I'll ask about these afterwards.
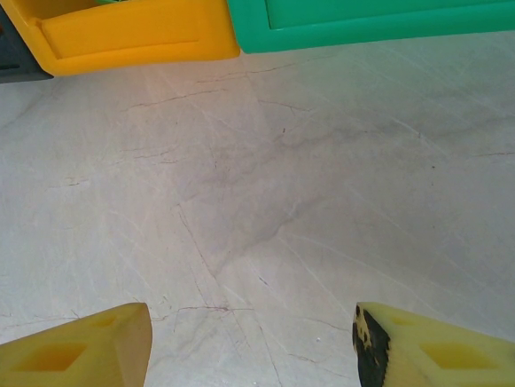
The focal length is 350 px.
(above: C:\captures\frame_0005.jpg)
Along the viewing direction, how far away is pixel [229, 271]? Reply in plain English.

Pixel [229, 271] sits 16.7 cm from the camera.

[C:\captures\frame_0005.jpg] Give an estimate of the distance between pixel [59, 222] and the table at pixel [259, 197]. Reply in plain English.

Pixel [59, 222] and the table at pixel [259, 197] sit about 13.6 cm from each other.

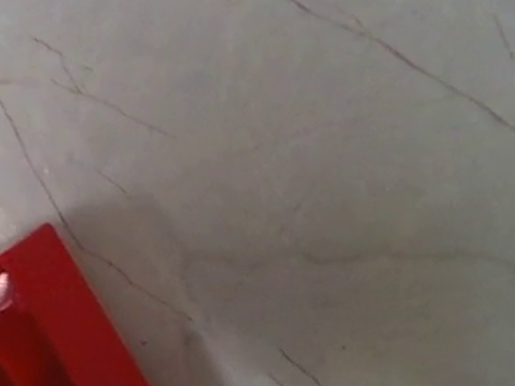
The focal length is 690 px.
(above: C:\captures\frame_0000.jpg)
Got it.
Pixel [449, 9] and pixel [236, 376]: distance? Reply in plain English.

The distance from pixel [449, 9] to pixel [236, 376] is 6.5 cm.

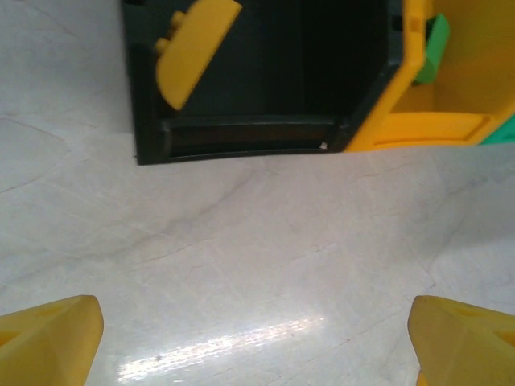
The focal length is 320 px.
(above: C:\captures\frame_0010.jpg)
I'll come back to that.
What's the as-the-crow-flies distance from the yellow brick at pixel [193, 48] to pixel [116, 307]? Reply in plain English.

The straight-line distance between the yellow brick at pixel [193, 48] and pixel [116, 307] is 14.9 cm.

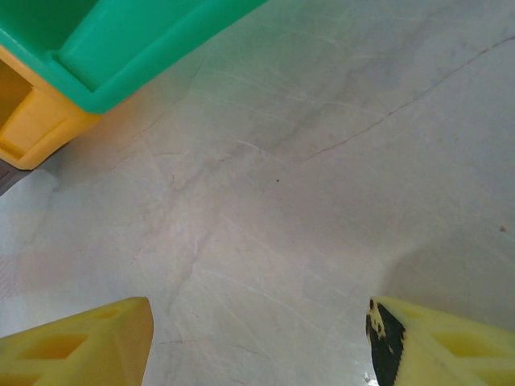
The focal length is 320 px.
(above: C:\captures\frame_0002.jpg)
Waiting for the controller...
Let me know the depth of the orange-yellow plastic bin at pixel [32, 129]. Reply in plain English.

The camera is separated from the orange-yellow plastic bin at pixel [32, 129] by 18.1 cm.

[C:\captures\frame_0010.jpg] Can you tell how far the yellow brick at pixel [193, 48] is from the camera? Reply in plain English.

The distance between the lens and the yellow brick at pixel [193, 48] is 15.2 cm.

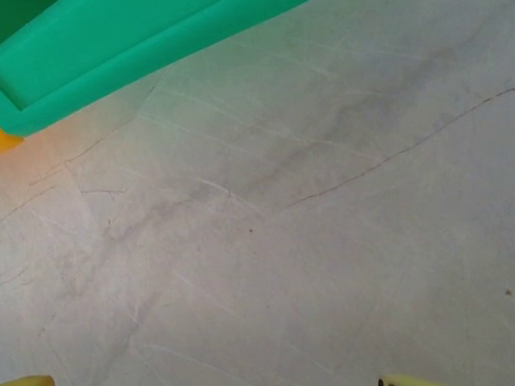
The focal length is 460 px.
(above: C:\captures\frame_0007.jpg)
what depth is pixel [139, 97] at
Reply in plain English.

The distance from the camera to pixel [139, 97] is 17.2 cm.

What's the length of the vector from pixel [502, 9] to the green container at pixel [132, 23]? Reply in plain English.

Pixel [502, 9] and the green container at pixel [132, 23] are 8.8 cm apart.

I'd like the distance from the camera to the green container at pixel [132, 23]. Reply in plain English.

From the lens, the green container at pixel [132, 23] is about 12.2 cm away.

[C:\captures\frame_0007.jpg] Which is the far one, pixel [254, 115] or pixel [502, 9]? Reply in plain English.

Ranking pixel [254, 115] and pixel [502, 9] by depth, the farther comes out as pixel [254, 115].

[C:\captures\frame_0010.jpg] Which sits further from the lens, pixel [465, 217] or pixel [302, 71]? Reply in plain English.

Of pixel [302, 71] and pixel [465, 217], the one sitting further away is pixel [465, 217].

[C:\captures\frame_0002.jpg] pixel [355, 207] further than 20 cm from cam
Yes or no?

no

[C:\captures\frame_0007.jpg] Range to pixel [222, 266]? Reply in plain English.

The z-distance from the camera to pixel [222, 266] is 14.8 cm.

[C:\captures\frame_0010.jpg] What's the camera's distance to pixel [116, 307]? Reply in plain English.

The camera is separated from pixel [116, 307] by 18.2 cm.

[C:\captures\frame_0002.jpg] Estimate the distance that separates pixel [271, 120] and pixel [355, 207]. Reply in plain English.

The segment joining pixel [271, 120] and pixel [355, 207] has a length of 4.5 cm.

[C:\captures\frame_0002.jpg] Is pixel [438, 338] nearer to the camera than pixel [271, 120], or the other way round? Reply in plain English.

Between pixel [271, 120] and pixel [438, 338], the one closer to the camera is pixel [438, 338].

